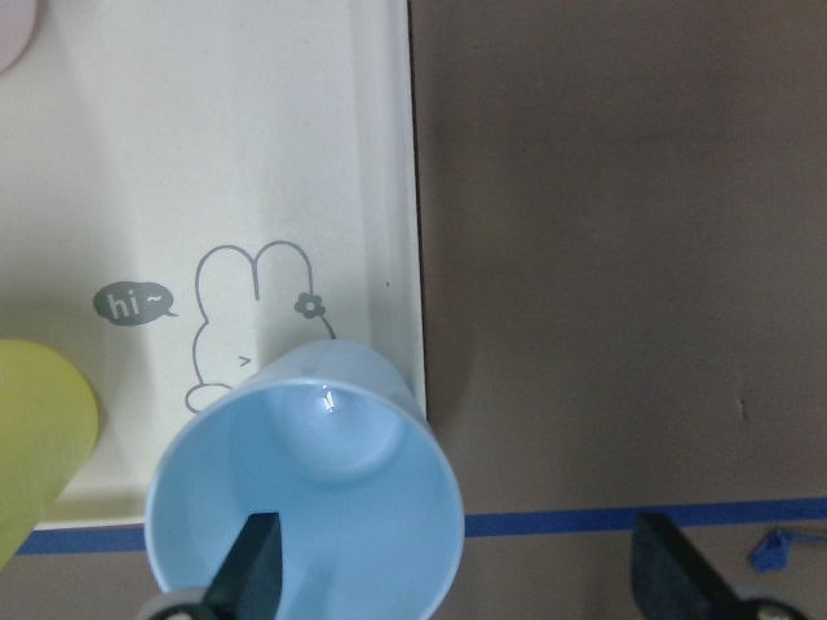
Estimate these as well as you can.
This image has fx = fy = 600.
1. Sideways adjustment for the cup at (x=304, y=505)? Use cm. Use signs: + is left.
5.2
2. How far ahead of the fingertips is the cup at (x=304, y=505), measured along the gripper's pointing direction? Use cm.
4.5
